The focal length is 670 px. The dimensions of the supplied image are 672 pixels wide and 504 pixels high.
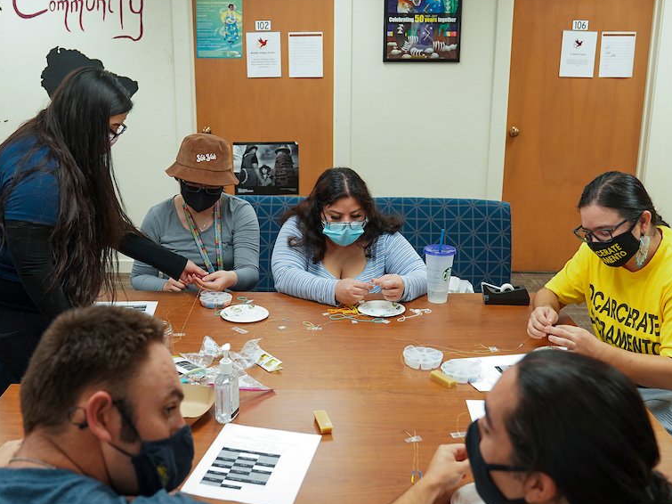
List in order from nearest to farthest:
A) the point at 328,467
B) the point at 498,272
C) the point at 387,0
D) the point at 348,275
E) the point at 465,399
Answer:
the point at 328,467 → the point at 465,399 → the point at 348,275 → the point at 498,272 → the point at 387,0

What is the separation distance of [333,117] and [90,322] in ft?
12.7

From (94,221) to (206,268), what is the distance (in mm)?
899

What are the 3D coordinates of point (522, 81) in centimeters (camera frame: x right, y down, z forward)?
(129, -118, 470)

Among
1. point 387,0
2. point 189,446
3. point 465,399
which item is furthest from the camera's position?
point 387,0

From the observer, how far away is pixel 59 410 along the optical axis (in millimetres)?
888

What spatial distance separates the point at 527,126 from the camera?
4.78 m

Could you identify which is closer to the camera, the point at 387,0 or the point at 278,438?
the point at 278,438

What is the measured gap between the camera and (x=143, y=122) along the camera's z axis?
462 centimetres

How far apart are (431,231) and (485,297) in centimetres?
86

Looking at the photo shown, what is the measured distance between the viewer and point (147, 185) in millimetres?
4765

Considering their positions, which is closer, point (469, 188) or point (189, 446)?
point (189, 446)

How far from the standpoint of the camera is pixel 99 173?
188 centimetres

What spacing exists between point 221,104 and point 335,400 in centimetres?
343

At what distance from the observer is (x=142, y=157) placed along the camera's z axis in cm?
471

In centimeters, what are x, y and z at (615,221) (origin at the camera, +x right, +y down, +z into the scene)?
(77, -8, 189)

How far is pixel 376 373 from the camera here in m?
1.82

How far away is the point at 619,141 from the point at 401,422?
12.9 ft

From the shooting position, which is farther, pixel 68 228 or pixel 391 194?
pixel 391 194

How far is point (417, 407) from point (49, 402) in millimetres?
965

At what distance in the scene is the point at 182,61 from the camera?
4.53 m

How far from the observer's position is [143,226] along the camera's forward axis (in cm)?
277

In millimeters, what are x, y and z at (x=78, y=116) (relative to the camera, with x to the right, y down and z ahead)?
(-712, -375, 1815)
